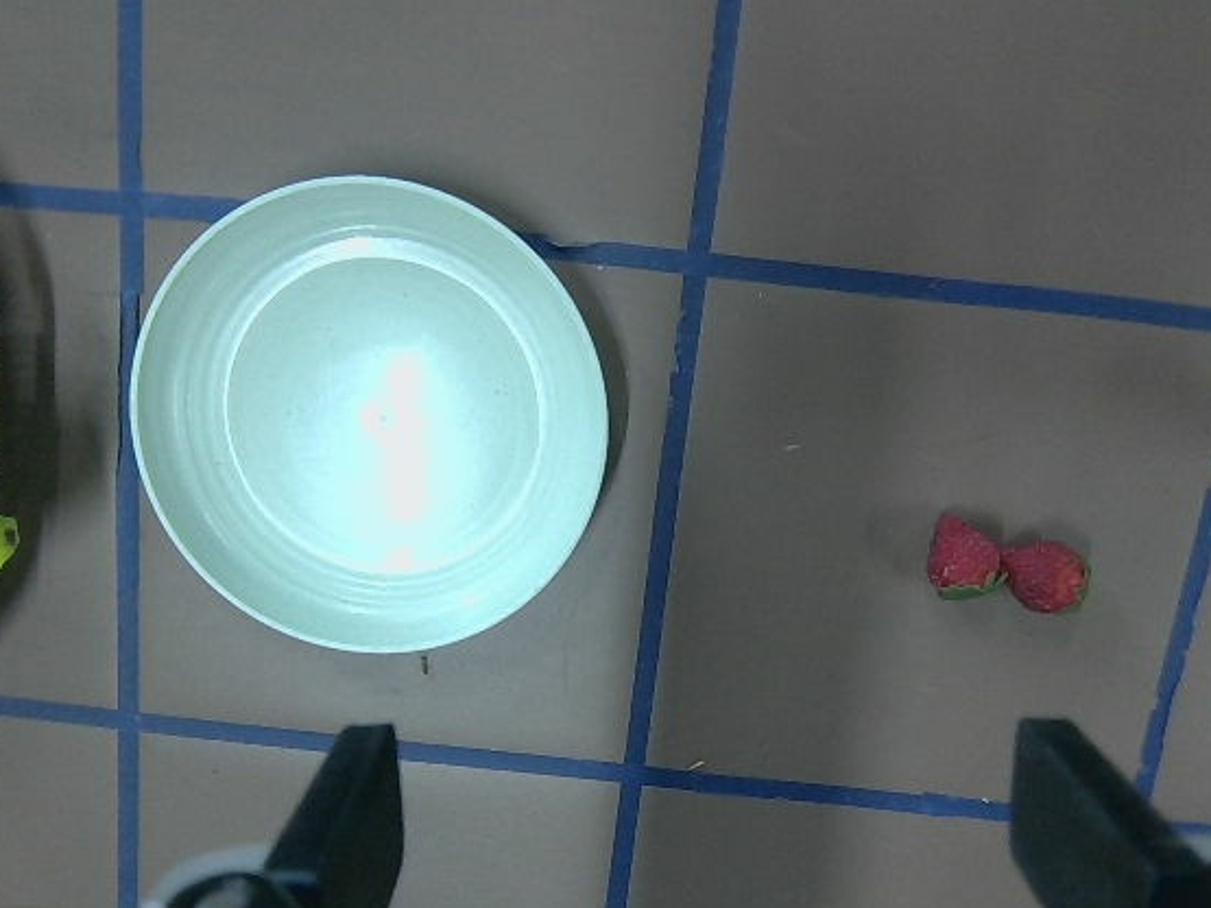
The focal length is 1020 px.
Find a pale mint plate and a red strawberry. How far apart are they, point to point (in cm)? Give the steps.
Pale mint plate: pixel (367, 407), depth: about 43.9 cm
Red strawberry: pixel (965, 555), depth: about 43.1 cm
Difference across the image: about 26.2 cm
Depth difference = 43.9 - 43.1 = 0.8 cm
Distance = sqrt(difference across the image^2 + depth difference^2) = sqrt(26.2^2 + 0.8^2) = 26.2 cm
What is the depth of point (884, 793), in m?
0.482
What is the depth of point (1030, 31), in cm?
40.7
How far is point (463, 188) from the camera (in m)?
0.424
